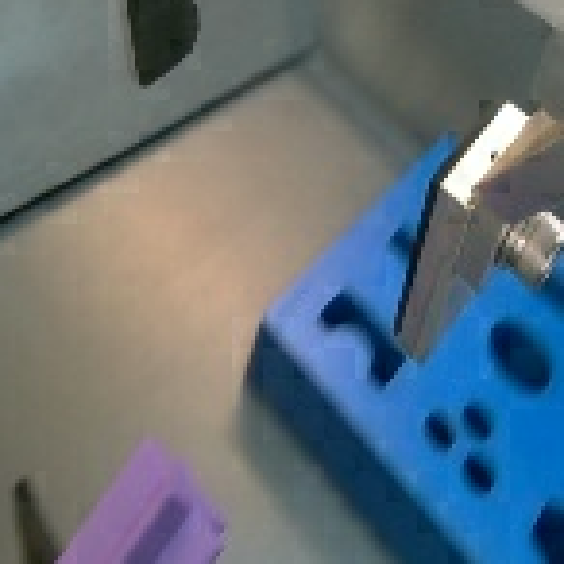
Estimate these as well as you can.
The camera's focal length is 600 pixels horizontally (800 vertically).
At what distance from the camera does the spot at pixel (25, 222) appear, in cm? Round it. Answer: The depth is 41 cm.
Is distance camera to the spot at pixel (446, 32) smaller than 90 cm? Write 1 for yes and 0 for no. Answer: 1
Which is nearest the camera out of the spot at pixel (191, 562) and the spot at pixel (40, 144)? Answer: Going with the spot at pixel (191, 562).
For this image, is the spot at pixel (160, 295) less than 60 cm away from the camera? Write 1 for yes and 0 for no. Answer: 1
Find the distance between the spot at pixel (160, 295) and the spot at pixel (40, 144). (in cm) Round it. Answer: Approximately 12 cm.
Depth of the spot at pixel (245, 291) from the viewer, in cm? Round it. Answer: Roughly 43 cm.
